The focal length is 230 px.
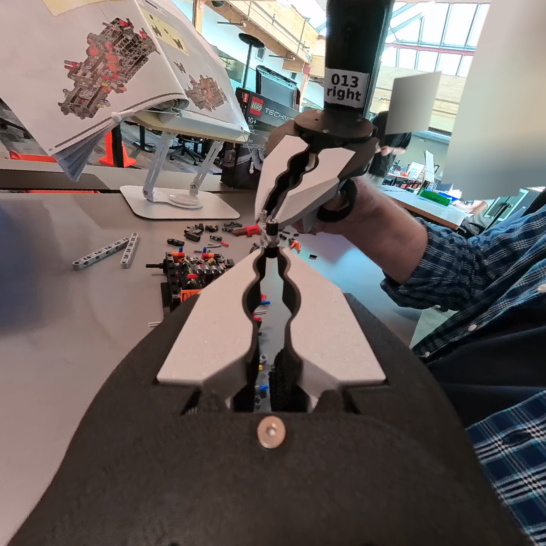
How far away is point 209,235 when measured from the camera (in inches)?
17.18

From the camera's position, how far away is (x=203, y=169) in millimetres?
545

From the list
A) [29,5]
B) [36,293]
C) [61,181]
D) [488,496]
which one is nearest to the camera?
[488,496]

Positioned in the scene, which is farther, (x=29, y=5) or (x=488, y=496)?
(x=29, y=5)

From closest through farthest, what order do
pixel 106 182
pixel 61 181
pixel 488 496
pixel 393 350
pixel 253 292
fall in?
pixel 488 496 < pixel 393 350 < pixel 253 292 < pixel 61 181 < pixel 106 182

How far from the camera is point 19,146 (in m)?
2.49

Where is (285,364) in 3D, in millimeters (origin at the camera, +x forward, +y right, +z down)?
(80, 4, 32)

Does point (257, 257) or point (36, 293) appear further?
point (36, 293)

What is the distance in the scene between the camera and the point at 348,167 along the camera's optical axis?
175 millimetres

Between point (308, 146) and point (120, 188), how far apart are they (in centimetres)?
46.4

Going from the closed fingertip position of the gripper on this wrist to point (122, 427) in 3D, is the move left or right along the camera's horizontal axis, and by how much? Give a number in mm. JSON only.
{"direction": "left", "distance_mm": 35}

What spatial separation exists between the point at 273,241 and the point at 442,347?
0.32m

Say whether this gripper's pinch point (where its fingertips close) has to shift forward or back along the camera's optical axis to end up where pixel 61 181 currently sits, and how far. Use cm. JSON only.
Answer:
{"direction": "forward", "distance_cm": 29.0}

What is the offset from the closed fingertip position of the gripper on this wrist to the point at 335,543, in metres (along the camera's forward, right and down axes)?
(-0.115, 0.010, 0.058)

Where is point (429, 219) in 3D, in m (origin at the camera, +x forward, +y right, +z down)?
(1.602, 1.097, -0.373)

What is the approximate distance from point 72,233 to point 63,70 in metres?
0.20

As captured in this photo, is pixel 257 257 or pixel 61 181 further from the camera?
pixel 61 181

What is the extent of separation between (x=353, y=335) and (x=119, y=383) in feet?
0.23

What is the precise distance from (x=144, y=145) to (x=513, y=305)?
494.2cm

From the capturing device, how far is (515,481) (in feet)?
0.46

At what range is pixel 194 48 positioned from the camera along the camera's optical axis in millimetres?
447

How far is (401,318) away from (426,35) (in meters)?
7.17

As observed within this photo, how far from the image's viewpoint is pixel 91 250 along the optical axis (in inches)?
12.02

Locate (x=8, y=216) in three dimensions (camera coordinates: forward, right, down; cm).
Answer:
(31.2, -36.0, -7.6)

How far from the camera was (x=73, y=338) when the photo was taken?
8.01 inches

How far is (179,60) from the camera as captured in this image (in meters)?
0.39

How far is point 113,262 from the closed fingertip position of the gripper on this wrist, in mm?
254
